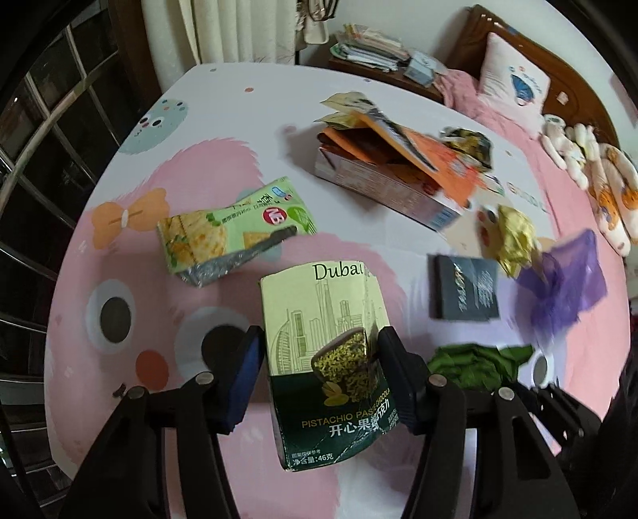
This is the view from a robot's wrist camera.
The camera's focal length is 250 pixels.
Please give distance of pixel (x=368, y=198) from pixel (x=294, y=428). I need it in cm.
19.6 centimetres

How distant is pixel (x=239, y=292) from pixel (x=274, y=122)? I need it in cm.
19.6 centimetres

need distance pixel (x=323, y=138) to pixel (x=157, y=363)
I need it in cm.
22.5 centimetres

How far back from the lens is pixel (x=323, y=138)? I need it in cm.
18.2 centimetres

